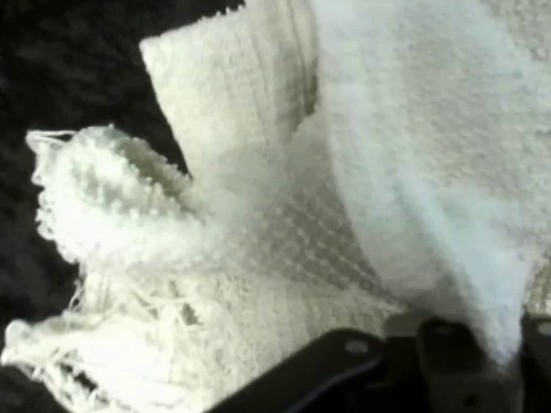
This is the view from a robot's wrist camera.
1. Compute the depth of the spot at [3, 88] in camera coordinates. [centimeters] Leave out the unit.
23.6
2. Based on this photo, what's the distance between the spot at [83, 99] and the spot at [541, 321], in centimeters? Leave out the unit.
17.4
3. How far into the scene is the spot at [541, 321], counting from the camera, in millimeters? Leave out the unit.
126
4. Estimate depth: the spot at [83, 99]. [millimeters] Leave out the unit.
234
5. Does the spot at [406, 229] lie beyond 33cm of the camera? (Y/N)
N.
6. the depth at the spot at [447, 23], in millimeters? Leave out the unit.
135
